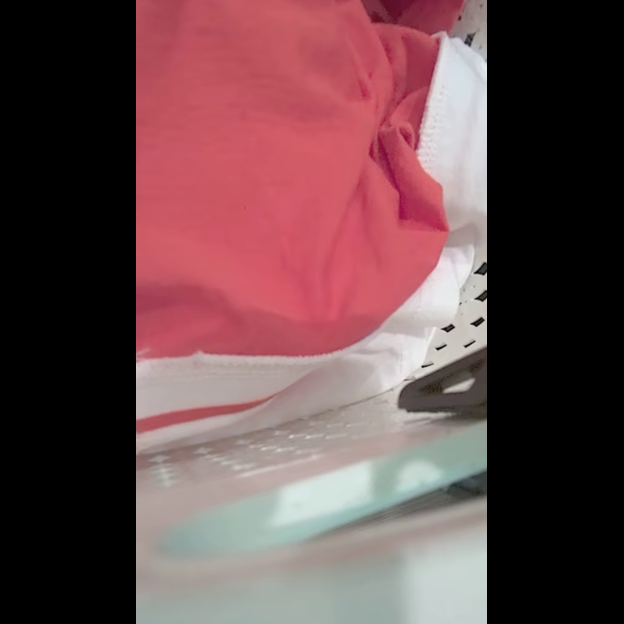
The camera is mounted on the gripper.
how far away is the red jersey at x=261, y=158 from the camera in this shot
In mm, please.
147 mm
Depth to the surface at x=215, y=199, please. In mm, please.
140 mm
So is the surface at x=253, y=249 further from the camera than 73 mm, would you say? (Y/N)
Y
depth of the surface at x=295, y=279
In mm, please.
141 mm
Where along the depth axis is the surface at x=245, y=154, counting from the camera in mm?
145 mm
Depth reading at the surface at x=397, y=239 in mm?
161 mm
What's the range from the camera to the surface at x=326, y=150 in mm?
154 mm
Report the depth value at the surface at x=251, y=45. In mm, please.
150 mm
